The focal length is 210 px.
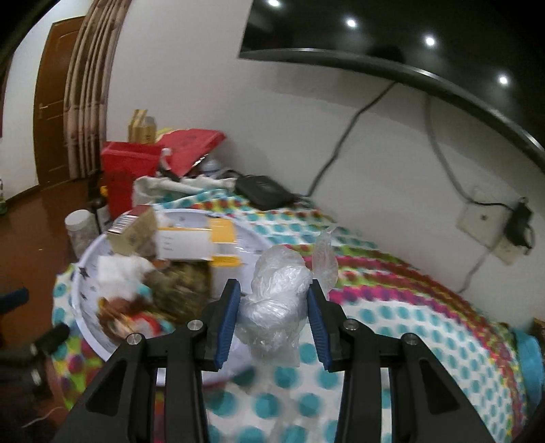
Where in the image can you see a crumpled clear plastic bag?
(277, 289)

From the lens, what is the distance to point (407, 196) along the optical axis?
32.6cm

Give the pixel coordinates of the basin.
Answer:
(88,259)

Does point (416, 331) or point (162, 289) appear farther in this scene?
point (416, 331)

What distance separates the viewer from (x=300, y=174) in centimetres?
45.4

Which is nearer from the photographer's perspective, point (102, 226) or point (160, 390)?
point (160, 390)

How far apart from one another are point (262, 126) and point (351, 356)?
1.670 ft

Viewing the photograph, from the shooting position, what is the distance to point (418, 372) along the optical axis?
45 millimetres

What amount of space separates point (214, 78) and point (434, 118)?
591 millimetres

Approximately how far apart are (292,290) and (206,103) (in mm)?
658

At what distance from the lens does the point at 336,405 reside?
134mm

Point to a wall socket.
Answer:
(490,225)

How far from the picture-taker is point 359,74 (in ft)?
0.963

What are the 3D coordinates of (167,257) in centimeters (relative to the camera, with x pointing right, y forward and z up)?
(-9.4, 17.2, -2.4)

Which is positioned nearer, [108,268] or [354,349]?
[354,349]

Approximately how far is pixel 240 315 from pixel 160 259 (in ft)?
0.354

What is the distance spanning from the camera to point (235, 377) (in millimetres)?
148

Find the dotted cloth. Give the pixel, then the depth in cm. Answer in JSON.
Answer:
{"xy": [408, 327], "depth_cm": 22.1}

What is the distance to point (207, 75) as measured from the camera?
0.508 meters

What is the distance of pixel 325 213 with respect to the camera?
44.7cm

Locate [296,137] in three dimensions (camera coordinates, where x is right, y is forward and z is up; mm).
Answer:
(54, 428, 207)
